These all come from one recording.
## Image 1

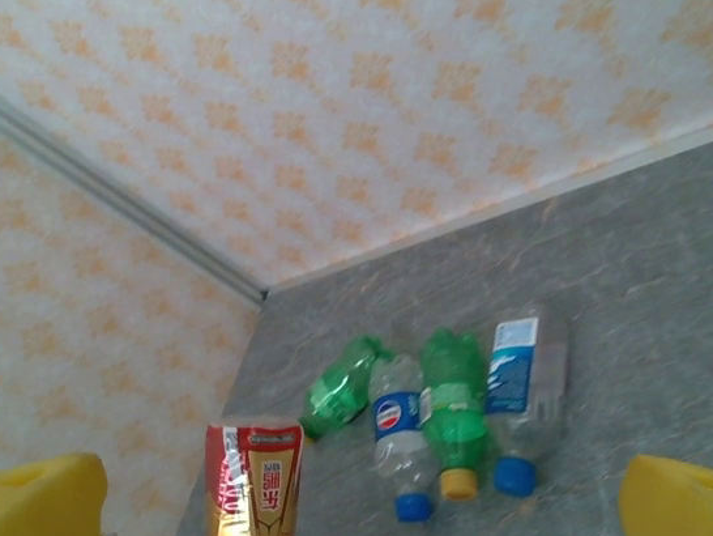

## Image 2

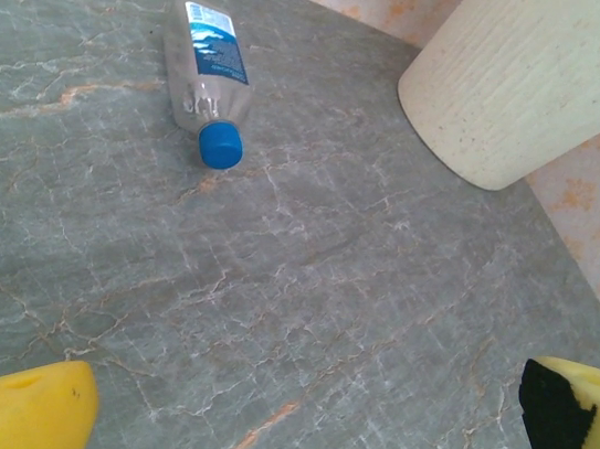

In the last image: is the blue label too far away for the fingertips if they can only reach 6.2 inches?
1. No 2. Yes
2. Yes
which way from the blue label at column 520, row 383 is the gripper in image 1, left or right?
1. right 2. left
2. left
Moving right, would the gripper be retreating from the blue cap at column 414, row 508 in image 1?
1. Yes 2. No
2. No
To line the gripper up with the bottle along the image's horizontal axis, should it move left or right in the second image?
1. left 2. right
1. left
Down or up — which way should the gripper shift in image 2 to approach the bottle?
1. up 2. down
1. up
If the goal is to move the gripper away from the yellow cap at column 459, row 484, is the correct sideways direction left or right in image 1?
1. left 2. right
1. left
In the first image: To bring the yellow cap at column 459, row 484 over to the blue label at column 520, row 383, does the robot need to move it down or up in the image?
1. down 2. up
2. up
